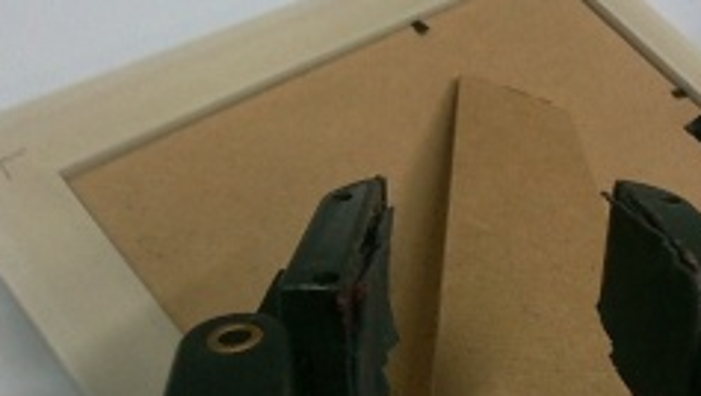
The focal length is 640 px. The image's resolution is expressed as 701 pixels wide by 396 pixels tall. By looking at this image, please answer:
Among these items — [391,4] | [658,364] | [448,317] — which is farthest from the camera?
[391,4]

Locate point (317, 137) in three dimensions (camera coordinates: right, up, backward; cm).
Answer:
(-0.9, 1.8, -19.4)

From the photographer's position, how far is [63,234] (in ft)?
0.53

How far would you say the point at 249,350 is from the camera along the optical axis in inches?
2.81

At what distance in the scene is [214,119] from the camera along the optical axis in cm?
19.1

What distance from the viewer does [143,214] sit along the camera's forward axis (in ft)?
0.56

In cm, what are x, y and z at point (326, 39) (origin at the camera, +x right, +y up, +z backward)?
(-0.7, 5.1, -21.1)

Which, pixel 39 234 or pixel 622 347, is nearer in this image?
pixel 622 347

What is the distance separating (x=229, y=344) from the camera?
0.246 feet

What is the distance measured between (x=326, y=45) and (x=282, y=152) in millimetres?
43

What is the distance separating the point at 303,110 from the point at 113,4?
80 mm

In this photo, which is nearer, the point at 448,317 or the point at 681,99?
the point at 448,317

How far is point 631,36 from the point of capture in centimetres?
24.6

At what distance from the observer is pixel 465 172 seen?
0.582ft

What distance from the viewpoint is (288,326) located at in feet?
0.26

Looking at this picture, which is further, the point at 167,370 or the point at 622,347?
the point at 167,370

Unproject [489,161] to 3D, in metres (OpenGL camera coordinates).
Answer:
(0.041, 0.011, -0.183)

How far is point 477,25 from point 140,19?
0.382ft

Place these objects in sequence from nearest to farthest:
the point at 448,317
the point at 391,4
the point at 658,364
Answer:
the point at 658,364, the point at 448,317, the point at 391,4

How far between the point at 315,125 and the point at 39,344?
92 millimetres

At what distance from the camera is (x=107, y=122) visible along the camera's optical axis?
179mm

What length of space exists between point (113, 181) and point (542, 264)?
0.11 m

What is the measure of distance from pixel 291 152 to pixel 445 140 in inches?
1.93
